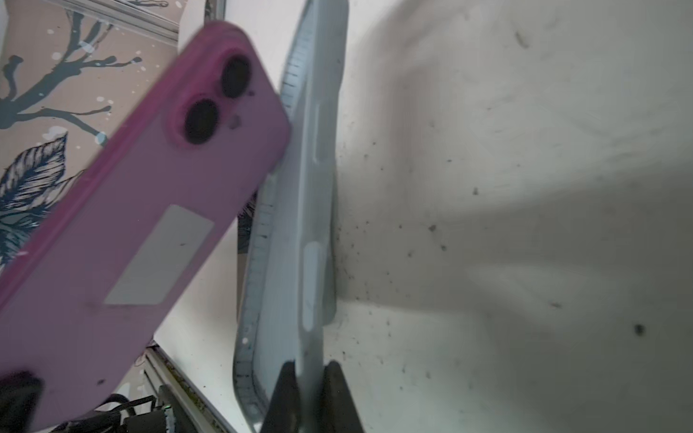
Looking at this photo, would you say pixel column 439, row 223 is nearer to the camera than the light blue phone case at pixel column 310, row 190?

nope

Tell me the distance between the camera and pixel column 300, row 364. Answer in cm. Round it. Write numbers in words.

eight centimetres

Does pixel column 70, row 427 or pixel column 151, row 241 sit farther from the camera?

pixel column 70, row 427

pixel column 122, row 171 vs pixel column 412, row 104, which is further away

pixel column 412, row 104

the depth at pixel column 577, row 414 (cm)? Round it. Write numbers in words.

eleven centimetres

So how far is the light blue phone case at pixel column 310, row 190 from pixel column 439, row 223 (cm)? Round it. Write numbers in words.

eight centimetres

Please estimate how far pixel column 122, row 171 lies from pixel column 300, row 364. Answer in cm. Round it. Write numbers in words.

seven centimetres

